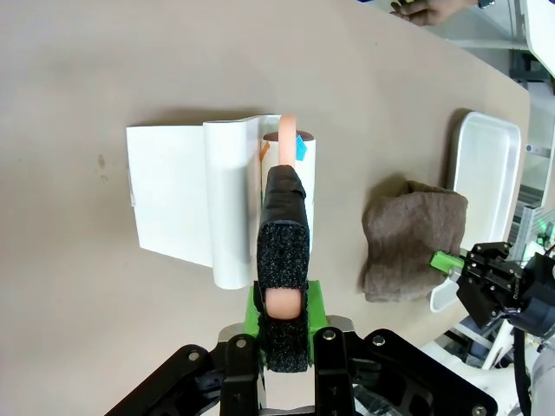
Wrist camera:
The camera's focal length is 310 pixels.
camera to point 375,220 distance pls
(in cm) Depth: 36.5cm.
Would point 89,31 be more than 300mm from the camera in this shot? No.
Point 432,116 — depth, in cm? Approximately 39.4cm.
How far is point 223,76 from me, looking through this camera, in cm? About 24.4cm.
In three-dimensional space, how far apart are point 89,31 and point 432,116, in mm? approx 422mm
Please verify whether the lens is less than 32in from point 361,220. Yes.
